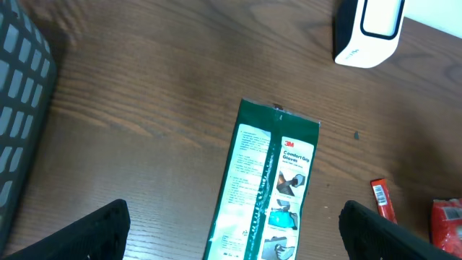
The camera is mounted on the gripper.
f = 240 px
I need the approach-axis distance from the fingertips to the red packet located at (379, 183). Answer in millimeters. 255 mm in the pointing direction.
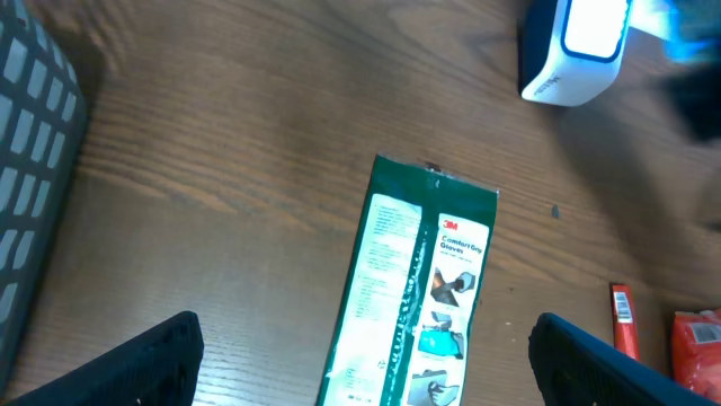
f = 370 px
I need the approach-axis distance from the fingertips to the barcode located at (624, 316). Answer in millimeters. 239 mm in the pointing direction.
